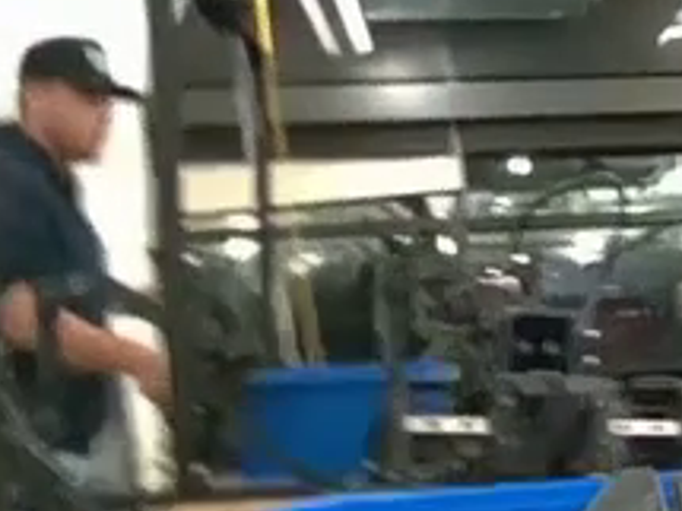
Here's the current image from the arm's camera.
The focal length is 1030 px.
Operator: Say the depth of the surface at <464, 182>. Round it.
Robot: 497 cm
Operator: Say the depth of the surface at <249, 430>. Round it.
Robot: 236 cm
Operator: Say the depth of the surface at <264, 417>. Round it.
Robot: 235 cm
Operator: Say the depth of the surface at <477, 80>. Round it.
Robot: 495 cm
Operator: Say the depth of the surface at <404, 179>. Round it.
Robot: 499 cm
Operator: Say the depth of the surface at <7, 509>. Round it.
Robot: 83 cm
